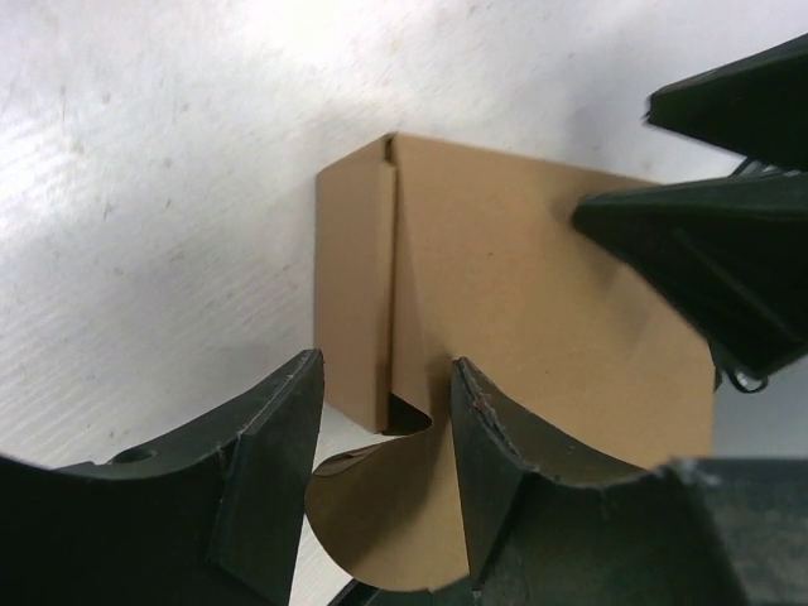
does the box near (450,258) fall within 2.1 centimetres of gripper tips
No.
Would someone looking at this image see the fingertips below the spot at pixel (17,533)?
No.
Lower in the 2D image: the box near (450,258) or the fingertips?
The fingertips.
